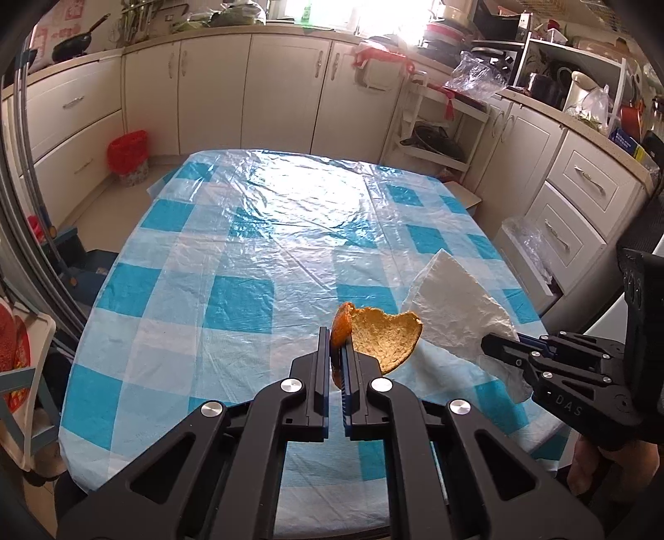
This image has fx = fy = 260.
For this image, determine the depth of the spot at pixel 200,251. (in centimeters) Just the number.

22.9

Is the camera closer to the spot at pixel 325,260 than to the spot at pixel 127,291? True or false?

false

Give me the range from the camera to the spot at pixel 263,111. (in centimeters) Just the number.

103.2

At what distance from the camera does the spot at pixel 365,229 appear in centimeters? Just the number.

30.5

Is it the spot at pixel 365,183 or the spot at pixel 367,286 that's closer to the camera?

spot at pixel 367,286

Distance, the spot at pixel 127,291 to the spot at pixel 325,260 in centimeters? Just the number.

19.6

